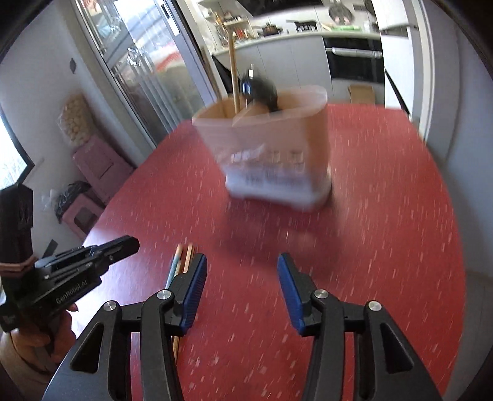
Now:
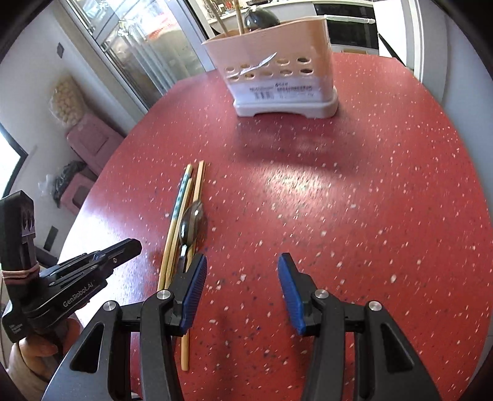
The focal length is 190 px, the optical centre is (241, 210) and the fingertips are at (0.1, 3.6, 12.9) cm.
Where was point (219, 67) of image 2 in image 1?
[210, 146]
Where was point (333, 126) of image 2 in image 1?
[320, 222]
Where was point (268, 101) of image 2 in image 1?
[257, 188]
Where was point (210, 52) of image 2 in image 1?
[199, 133]
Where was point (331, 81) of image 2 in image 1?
[324, 167]
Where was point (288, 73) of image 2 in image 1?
[278, 165]
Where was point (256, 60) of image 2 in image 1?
[246, 146]
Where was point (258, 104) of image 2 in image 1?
[248, 190]
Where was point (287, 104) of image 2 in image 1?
[276, 194]
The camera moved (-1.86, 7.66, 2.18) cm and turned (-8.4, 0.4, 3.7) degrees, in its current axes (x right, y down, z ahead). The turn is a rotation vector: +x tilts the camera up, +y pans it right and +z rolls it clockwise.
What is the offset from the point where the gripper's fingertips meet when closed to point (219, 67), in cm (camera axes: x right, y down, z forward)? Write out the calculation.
In image 1: (210, 146)
Lens distortion: too large to triangulate
Depth by eye ≈ 19.6 cm
Right of the camera ≈ -2.9 cm
Down from the camera ≈ -18.9 cm
Offset = (right, down, depth) - fingertips = (-2.9, -18.9, 19.6) - (0.1, 3.6, 12.9) = (-3.0, -22.5, 6.7) cm
Between the fingers? no
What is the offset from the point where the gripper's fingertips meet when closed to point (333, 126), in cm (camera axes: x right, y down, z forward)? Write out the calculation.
In image 1: (320, 222)
Lens distortion: too large to triangulate
Depth by eye ≈ 19.6 cm
Right of the camera ≈ 11.2 cm
Down from the camera ≈ -10.3 cm
Offset = (right, down, depth) - fingertips = (11.2, -10.3, 19.6) - (0.1, 3.6, 12.9) = (11.1, -13.9, 6.7) cm
Between the fingers? no
